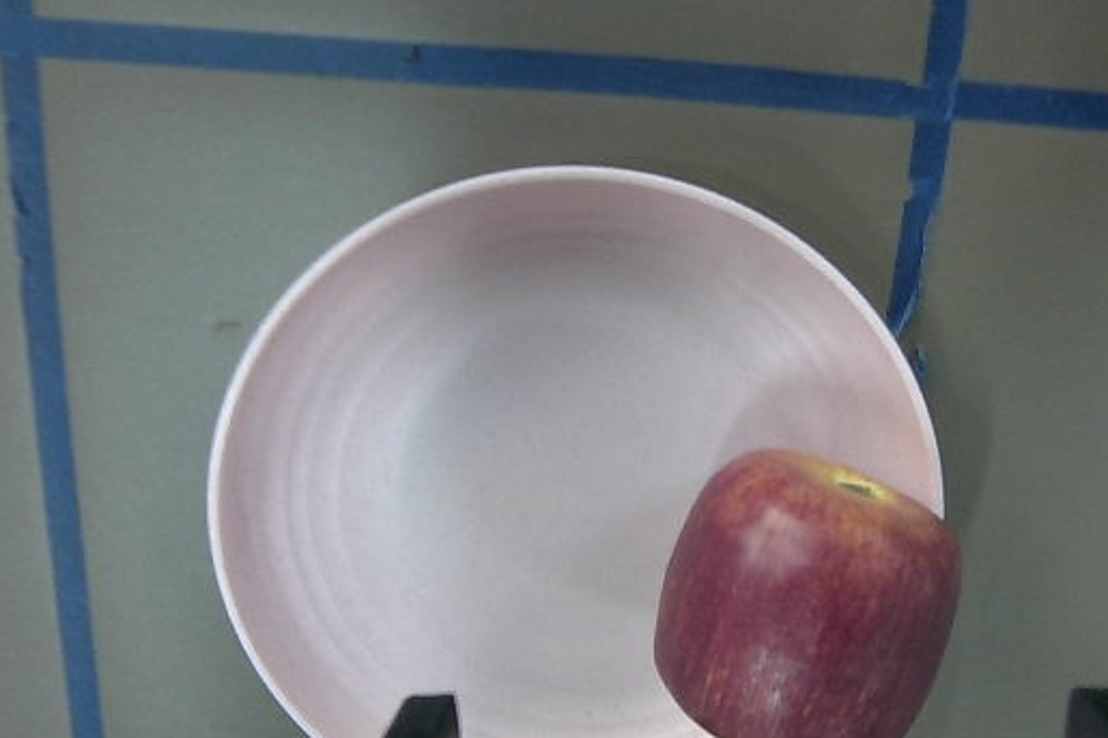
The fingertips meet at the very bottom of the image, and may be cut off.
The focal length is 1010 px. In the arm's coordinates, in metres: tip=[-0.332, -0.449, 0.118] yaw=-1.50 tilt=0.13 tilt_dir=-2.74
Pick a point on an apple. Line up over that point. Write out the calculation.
Apple: pixel (810, 590)
Spot straight below the gripper: (725, 517)
Gap right in the picture ≈ 0.017 m
Gap up in the picture ≈ -0.010 m
Picture right, in the arm's axes = (cos(yaw), sin(yaw)) = (cos(-1.50), sin(-1.50)) = (0.071, -0.997)
Picture up, in the arm's axes = (-sin(yaw), cos(yaw)) = (0.997, 0.071)
Move = gap right × picture right + gap up × picture up = 0.017 × (0.071, -0.997) + (-0.010) × (0.997, 0.071) = (-0.009, -0.018) m
New position = tip + move = (-0.332, -0.449) + (-0.009, -0.018) = (-0.341, -0.467) m
Length of the move = √((-0.009)² + (-0.018)²) = 0.02012 m
Lined up before moving (within 0.02 m)? 0.02012 ≥ 0.02, so no
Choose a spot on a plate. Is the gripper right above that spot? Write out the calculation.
Plate: pixel (480, 416)
Spot straight below the gripper: (725, 517)
Gap right in the picture ≈ -0.067 m
Gap up in the picture ≈ 0.014 m
Picture right, in the arm's axes = (cos(yaw), sin(yaw)) = (cos(-1.50), sin(-1.50)) = (0.071, -0.997)
Picture up, in the arm's axes = (-sin(yaw), cos(yaw)) = (0.997, 0.071)
Move = gap right × picture right + gap up × picture up = -0.067 × (0.071, -0.997) + 0.014 × (0.997, 0.071) = (0.009, 0.068) m
New position = tip + move = (-0.332, -0.449) + (0.009, 0.068) = (-0.323, -0.381) m
Length of the move = √(0.009² + 0.068²) = 0.069 m
Lined up (within 0.02 m)? 0.069 ≥ 0.02, so no
